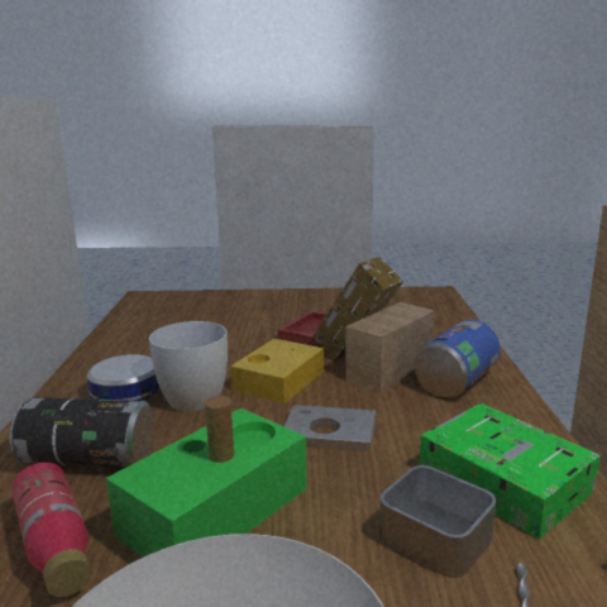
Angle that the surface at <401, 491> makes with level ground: 89 deg
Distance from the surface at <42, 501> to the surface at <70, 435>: 10cm
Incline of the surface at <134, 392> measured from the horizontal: 90 deg
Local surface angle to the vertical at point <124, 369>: 90 deg
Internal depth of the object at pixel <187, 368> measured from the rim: 8cm
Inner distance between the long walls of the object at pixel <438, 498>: 7cm
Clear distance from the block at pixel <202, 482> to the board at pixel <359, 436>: 4cm
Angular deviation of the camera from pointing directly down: 71 deg
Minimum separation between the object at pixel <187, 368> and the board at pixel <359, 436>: 9cm
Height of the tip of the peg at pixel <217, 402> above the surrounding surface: 5cm
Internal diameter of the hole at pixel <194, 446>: 2cm
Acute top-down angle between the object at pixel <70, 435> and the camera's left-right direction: 8 deg
